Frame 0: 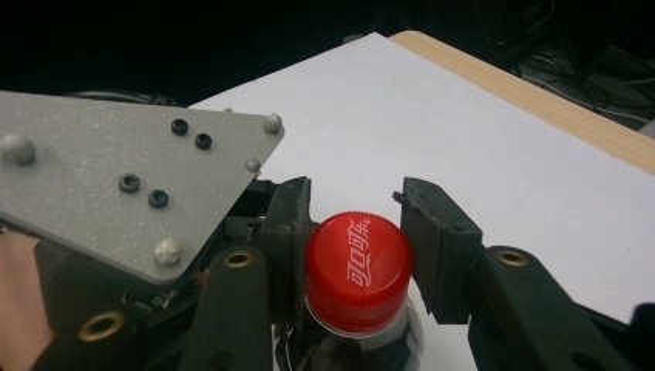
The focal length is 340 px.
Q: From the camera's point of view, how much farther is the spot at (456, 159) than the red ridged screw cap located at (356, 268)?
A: 29.2 cm
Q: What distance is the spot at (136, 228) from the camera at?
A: 6.3 cm
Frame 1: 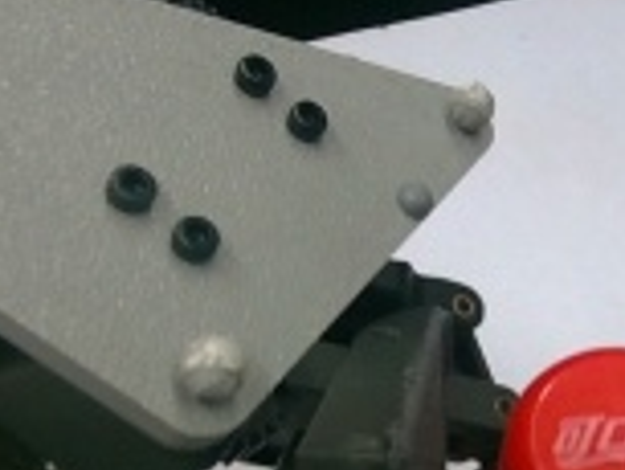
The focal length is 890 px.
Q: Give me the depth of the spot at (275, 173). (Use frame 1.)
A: 8.1 cm
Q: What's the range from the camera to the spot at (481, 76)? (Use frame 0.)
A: 51.4 cm
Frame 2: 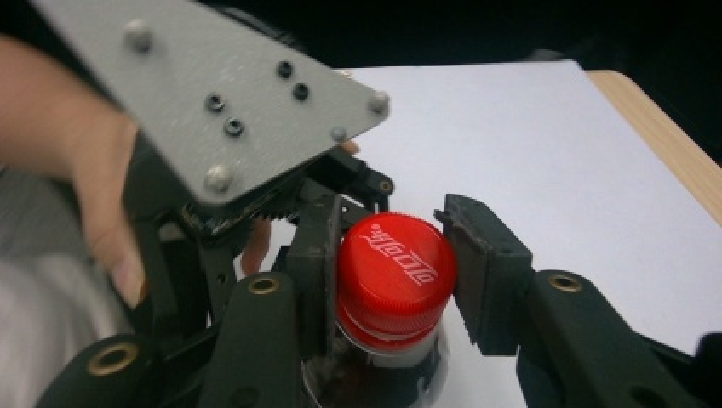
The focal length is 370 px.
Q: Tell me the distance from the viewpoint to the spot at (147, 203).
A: 12.5 cm
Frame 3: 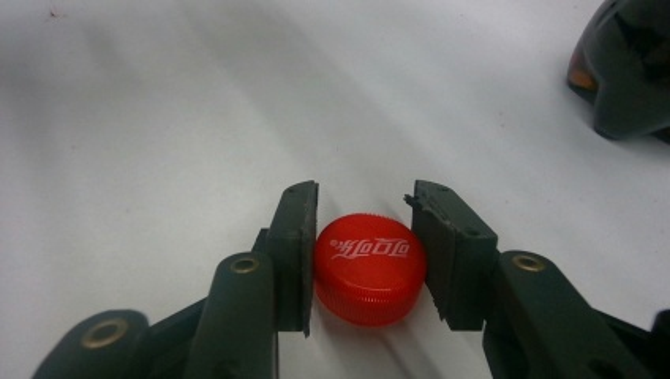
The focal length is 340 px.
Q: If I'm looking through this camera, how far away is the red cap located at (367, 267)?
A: 7.5 cm
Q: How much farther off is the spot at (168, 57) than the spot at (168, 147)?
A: 2.6 cm
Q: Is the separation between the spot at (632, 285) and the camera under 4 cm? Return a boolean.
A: False
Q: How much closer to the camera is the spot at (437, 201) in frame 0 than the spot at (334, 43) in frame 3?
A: 5.0 cm
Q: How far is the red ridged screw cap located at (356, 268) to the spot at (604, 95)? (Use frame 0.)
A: 177.8 cm
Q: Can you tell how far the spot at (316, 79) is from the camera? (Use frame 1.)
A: 8.7 cm
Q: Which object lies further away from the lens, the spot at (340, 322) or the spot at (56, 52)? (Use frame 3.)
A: The spot at (56, 52)
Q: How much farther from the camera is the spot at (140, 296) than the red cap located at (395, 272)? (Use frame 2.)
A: 4.4 cm
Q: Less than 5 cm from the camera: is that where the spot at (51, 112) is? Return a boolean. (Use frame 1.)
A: False
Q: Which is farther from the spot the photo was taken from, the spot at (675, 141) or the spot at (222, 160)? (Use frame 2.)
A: The spot at (675, 141)
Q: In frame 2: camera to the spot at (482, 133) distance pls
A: 43.0 cm
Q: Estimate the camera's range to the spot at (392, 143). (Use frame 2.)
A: 40.9 cm
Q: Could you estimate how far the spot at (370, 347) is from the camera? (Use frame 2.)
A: 8.7 cm
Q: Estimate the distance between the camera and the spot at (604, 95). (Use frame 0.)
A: 138.5 cm
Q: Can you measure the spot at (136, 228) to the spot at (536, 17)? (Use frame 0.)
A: 196.6 cm
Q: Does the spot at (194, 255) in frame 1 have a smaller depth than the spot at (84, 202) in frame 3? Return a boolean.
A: True
